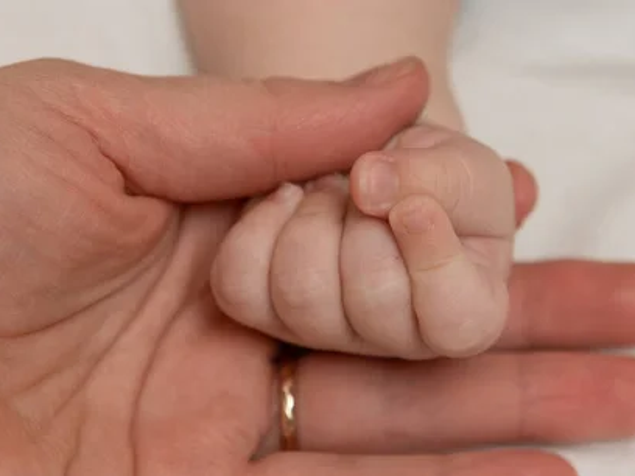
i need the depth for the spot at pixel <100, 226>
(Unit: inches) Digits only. 12.1
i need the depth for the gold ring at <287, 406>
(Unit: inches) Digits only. 13.0
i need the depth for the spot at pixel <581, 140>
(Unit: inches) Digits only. 14.7
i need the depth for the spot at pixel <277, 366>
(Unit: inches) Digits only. 13.2
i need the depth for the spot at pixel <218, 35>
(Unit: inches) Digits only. 14.3
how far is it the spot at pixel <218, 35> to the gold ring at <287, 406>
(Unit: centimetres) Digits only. 8.7
